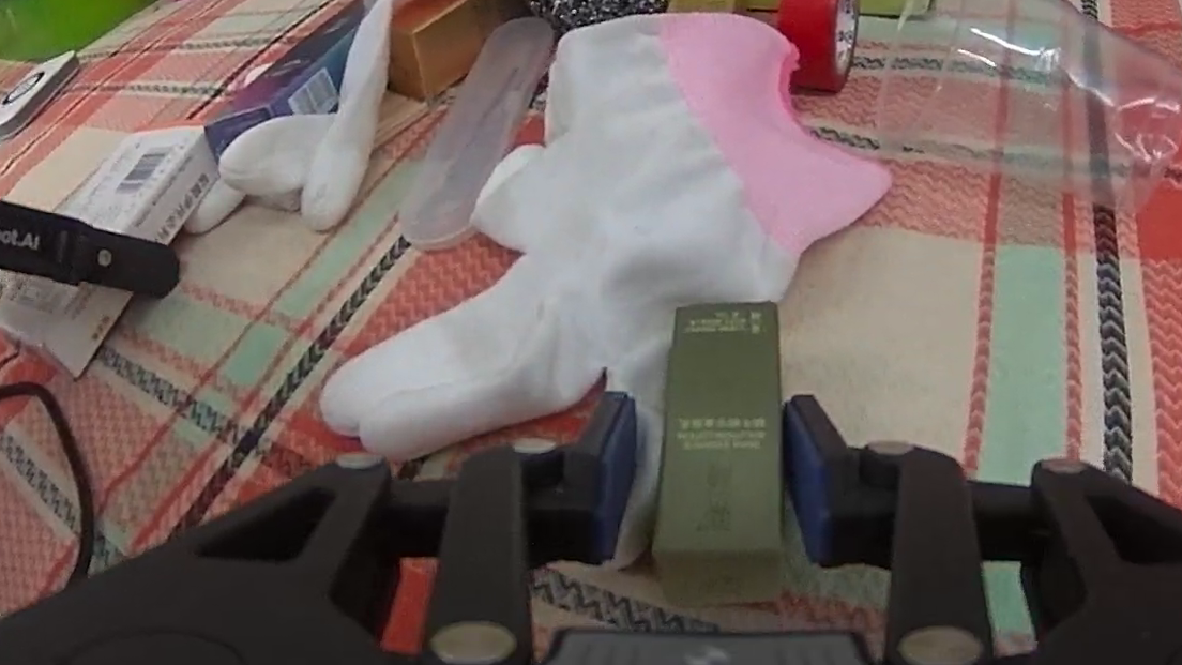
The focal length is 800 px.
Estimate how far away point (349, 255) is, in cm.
24.0
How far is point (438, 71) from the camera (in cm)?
30.8
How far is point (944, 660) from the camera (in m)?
0.055
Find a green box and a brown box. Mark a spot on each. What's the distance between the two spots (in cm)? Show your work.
Green box: at (717, 507), depth ≈ 11.4 cm
Brown box: at (438, 38), depth ≈ 30.5 cm
Difference in the image plane ≈ 16.1 cm
Depth difference = 30.5 - 11.4 = 19.1 cm
Total distance = √(difference in the image plane² + depth difference²) = √(16.1² + 19.1²) = 25.0 cm
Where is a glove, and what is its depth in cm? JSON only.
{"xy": [677, 182], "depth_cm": 17.5}
